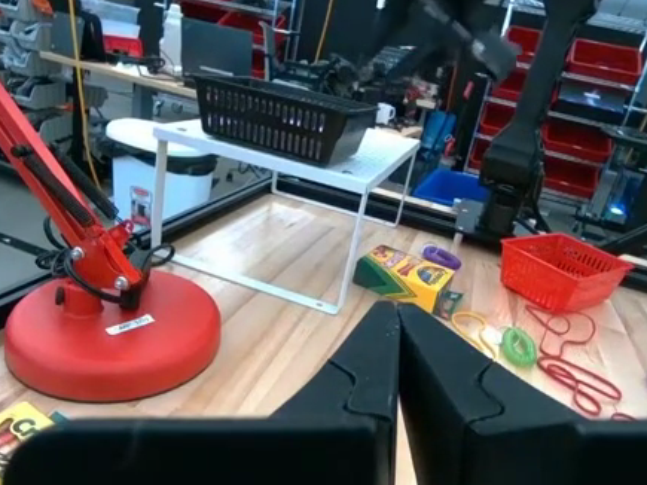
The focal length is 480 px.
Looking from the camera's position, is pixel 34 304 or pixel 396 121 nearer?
pixel 34 304

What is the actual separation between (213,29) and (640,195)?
3059 millimetres

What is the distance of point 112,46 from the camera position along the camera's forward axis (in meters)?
2.497

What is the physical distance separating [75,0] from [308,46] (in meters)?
2.601

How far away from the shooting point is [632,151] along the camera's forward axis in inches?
135.05

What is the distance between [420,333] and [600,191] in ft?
13.463

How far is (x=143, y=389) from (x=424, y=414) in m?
0.291

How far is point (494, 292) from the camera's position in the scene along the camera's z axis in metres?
0.583

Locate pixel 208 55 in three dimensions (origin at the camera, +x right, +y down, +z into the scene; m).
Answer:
(-0.543, -0.891, 2.331)

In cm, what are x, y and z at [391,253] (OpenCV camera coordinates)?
(8.1, 1.3, 56.6)

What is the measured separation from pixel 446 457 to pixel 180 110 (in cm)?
294.0

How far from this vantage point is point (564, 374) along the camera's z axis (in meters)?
0.439

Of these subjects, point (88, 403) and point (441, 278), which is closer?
point (88, 403)

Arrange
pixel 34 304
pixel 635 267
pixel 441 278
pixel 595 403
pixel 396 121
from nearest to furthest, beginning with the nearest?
pixel 34 304 < pixel 595 403 < pixel 441 278 < pixel 635 267 < pixel 396 121

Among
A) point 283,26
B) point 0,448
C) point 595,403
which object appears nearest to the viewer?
point 0,448

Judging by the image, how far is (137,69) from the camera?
2.357m

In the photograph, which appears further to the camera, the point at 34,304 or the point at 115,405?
the point at 34,304

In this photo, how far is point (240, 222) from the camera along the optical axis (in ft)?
2.139

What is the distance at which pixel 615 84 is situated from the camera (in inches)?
138.92

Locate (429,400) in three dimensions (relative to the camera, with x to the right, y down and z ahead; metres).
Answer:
(0.016, 0.025, 0.074)

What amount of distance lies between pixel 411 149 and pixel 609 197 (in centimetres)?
351.7

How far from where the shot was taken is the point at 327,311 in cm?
47.0

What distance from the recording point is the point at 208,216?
2.060ft
